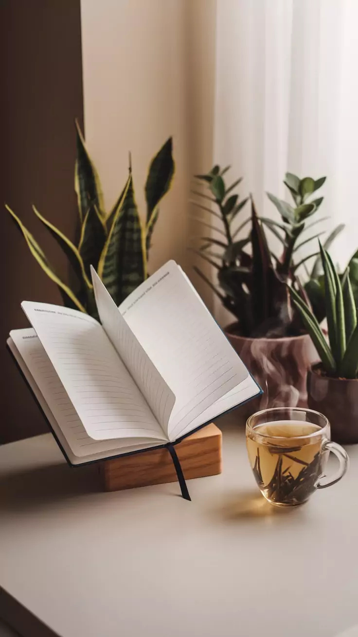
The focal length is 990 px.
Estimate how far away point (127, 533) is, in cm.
97.0
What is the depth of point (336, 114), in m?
1.262
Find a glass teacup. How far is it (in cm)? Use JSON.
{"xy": [291, 454], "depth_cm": 98.2}
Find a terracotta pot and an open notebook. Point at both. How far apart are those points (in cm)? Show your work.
Terracotta pot: pixel (276, 368), depth ≈ 121.1 cm
Open notebook: pixel (130, 368), depth ≈ 109.3 cm
Gap across the image ≈ 17.3 cm
Depth gap = 121.1 - 109.3 = 11.8 cm
Total distance = √(gap across the image² + depth gap²) = √(17.3² + 11.8²) = 20.9 cm
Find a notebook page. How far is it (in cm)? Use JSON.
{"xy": [183, 344], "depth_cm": 110.0}
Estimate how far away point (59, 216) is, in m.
1.493
